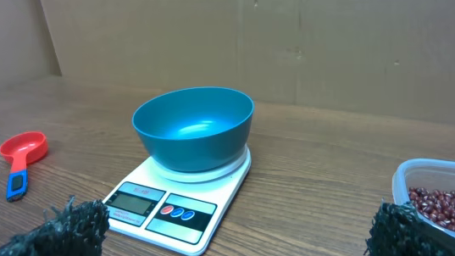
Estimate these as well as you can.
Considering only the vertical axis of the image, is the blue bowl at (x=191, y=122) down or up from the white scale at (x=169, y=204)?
Up
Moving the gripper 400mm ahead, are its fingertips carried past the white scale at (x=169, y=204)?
Yes
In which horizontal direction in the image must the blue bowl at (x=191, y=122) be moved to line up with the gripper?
Right
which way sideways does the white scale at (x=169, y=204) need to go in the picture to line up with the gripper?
Right
